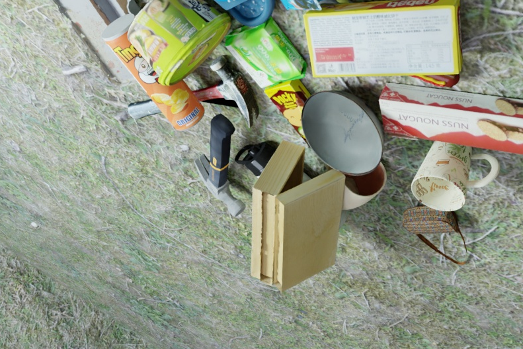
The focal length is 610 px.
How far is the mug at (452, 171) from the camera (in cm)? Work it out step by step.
Edge pixels: (470, 146), (438, 210)
True size parallel to the image plane ≈ 10.7 cm
Apparent size = sqrt((470 - 438)^2 + (210 - 146)^2) = 72 px
Depth = focal length * true size / apparent size = 610 * 10.7 / 72 = 90.7 cm
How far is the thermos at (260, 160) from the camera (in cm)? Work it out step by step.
Edge pixels: (242, 147), (346, 217)
True size parallel to the image plane ≈ 24.3 cm
Apparent size = sqrt((346 - 242)^2 + (217 - 147)^2) = 125 px
Depth = focal length * true size / apparent size = 610 * 24.3 / 125 = 118.6 cm
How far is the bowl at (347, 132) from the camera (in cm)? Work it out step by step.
Edge pixels: (345, 92), (345, 174)
True size parallel to the image plane ≈ 13.1 cm
Apparent size = 174 - 92 = 82 px
Depth = focal length * true size / apparent size = 610 * 13.1 / 82 = 97.5 cm
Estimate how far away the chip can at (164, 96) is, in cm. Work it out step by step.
Edge pixels: (113, 21), (193, 125)
True size parallel to the image plane ≈ 22.1 cm
Apparent size = sqrt((193 - 113)^2 + (125 - 21)^2) = 131 px
Depth = focal length * true size / apparent size = 610 * 22.1 / 131 = 102.9 cm
